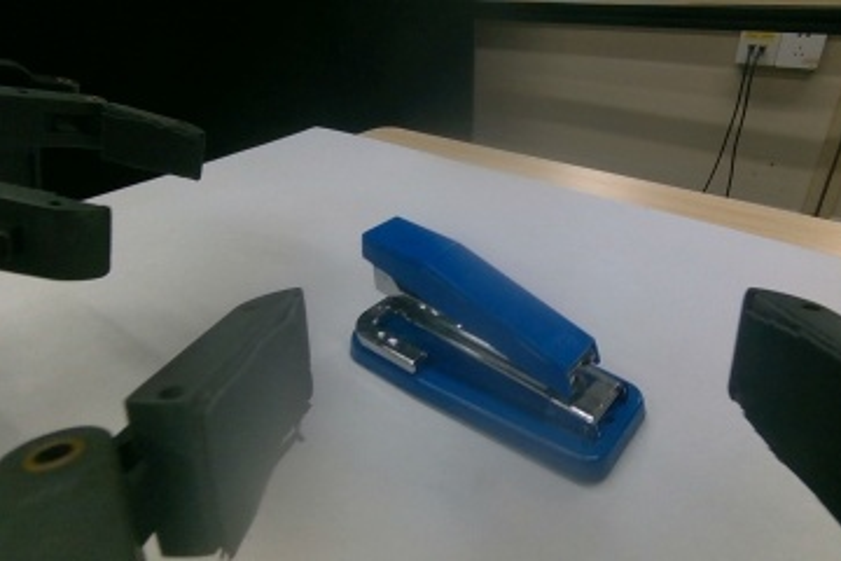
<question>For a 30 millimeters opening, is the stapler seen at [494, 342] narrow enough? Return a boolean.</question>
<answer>false</answer>
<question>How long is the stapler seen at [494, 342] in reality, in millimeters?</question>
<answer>128</answer>
